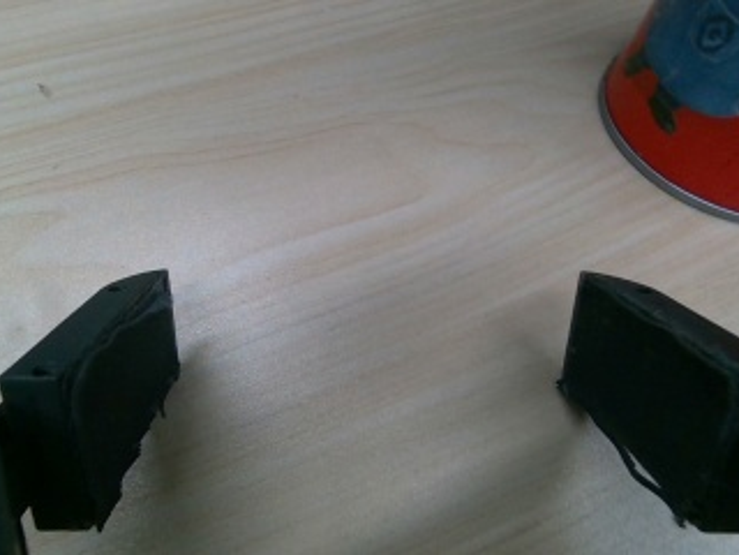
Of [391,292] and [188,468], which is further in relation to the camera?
[391,292]

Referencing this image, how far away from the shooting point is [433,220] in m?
0.12

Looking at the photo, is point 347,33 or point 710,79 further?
point 347,33

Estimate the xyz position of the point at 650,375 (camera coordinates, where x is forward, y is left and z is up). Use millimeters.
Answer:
(75, -40, -14)

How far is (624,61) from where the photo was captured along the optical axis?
0.444ft

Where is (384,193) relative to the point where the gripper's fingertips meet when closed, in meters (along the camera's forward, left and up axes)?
(0.012, -0.003, 0.029)

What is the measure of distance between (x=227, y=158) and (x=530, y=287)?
81mm

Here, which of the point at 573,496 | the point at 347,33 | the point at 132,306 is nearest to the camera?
the point at 132,306

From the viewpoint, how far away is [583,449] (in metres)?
0.10

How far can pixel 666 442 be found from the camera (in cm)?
7.3

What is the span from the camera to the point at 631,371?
0.08m

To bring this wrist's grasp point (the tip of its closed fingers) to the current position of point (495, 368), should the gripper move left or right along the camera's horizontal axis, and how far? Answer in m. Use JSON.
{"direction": "right", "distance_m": 0.025}

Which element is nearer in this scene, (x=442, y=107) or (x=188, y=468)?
(x=188, y=468)

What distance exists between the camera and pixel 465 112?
5.53 inches

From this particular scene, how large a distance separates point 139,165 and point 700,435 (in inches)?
4.98

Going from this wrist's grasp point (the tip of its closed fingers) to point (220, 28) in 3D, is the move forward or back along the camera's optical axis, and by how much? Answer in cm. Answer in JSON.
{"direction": "forward", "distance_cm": 3.7}

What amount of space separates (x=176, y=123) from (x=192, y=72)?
20 mm

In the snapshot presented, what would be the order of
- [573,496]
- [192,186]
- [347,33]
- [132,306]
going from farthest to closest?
[347,33]
[192,186]
[573,496]
[132,306]

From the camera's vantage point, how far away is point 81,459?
0.194ft

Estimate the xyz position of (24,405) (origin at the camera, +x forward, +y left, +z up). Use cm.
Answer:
(5.7, 4.2, -1.6)

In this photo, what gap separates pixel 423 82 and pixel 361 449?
0.337 ft

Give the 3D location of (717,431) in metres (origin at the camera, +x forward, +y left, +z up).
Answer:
(0.065, -0.043, -0.019)

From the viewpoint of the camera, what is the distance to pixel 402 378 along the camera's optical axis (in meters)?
0.10

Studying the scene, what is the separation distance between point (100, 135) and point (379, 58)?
0.268ft

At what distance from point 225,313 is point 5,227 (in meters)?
0.06

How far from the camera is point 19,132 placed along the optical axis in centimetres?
12.7

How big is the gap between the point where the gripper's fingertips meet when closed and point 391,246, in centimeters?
1.6
